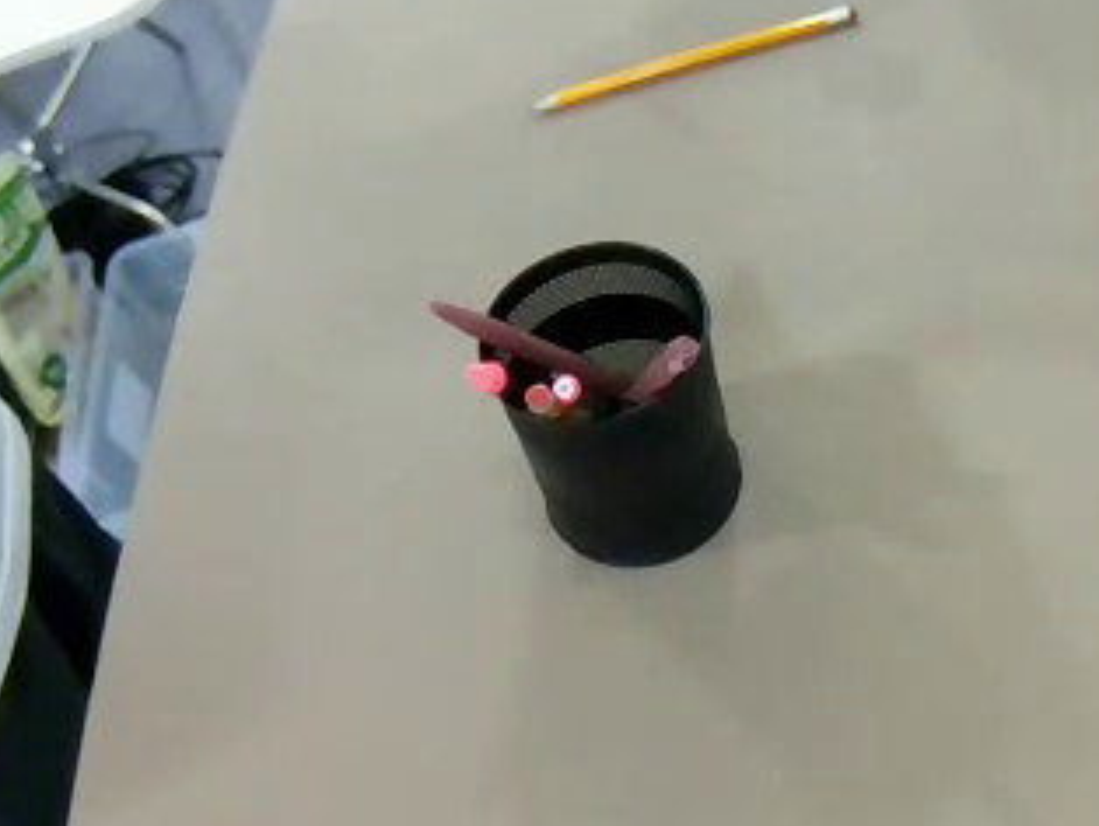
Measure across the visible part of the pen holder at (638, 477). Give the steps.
Physical size ≈ 12.4 cm
Edge pixels: (561, 252), (684, 549)
Apparent size = √((684 − 561)² + (549 − 252)²) = 321 px
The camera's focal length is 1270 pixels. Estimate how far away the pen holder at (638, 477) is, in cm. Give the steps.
Distance from the camera = focal length × physical size ÷ apparent size = 1270 × 12.4 ÷ 321 = 49.1 cm
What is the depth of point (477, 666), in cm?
49.8
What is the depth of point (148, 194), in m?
2.09
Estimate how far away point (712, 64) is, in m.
0.65
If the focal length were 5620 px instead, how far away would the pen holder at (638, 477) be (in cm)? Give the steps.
Distance from the camera = focal length × physical size ÷ apparent size = 5620 × 12.4 ÷ 321 = 217.1 cm
